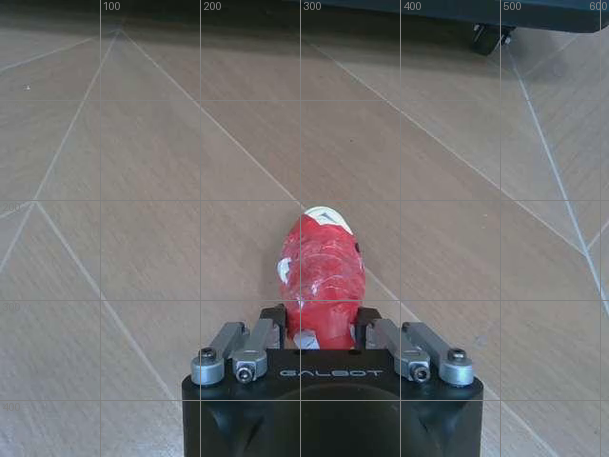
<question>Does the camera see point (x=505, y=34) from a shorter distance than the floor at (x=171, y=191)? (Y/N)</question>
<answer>N.</answer>
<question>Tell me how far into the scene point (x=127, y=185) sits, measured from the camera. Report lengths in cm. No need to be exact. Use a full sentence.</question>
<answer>From where the picture was taken, point (x=127, y=185) is about 27 centimeters away.</answer>
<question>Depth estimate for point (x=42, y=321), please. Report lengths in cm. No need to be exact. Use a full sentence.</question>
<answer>From where the picture was taken, point (x=42, y=321) is about 22 centimeters away.</answer>
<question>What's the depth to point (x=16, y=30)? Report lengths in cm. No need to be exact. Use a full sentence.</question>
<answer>Seen from the camera, point (x=16, y=30) lies at a depth of 33 centimeters.</answer>
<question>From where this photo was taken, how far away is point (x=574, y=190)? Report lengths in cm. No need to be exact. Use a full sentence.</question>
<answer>Relative to the camera, point (x=574, y=190) sits at a depth of 31 centimeters.</answer>
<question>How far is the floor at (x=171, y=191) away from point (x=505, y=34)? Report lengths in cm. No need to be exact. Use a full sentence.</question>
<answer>Measured in 3D, the distance from the floor at (x=171, y=191) to point (x=505, y=34) is 35 centimeters.</answer>
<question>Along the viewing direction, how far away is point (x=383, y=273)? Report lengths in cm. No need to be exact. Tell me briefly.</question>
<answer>The camera depth at point (x=383, y=273) is 25 centimeters.</answer>
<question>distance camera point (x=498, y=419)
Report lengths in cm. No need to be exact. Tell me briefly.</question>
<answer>From the lens, point (x=498, y=419) is about 21 centimeters away.</answer>
